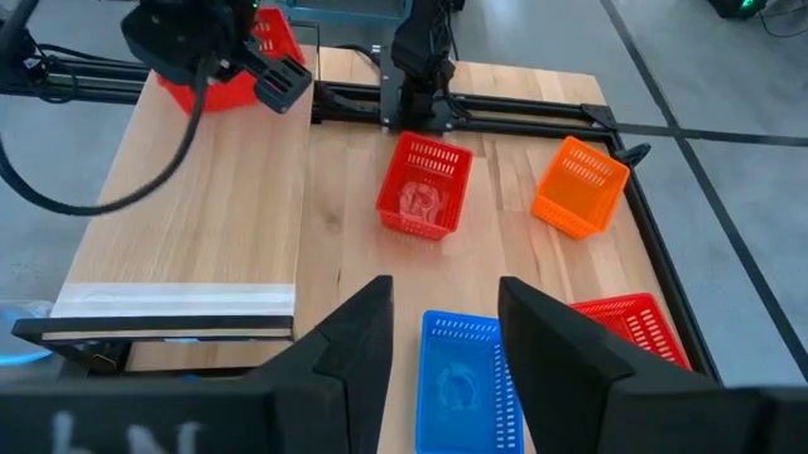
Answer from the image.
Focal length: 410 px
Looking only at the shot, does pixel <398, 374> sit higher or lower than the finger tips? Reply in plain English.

In the shot, pixel <398, 374> appears lower than the finger tips.

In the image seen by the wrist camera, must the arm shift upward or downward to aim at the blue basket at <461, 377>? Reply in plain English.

In the camera picture, the jaws need to travel toward the blue basket at <461, 377> by going down.

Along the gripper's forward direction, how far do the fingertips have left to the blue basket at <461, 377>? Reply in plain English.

The forward offset of the blue basket at <461, 377> from the gripper's fingertips along the tool axis is 30.9 cm.

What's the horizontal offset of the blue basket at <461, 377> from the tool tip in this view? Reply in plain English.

Measured left/right from the fingertips, the blue basket at <461, 377> sits 6.2 cm right.

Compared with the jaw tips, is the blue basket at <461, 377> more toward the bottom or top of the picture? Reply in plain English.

The blue basket at <461, 377> is nearer the bottom of the picture than the jaw tips.

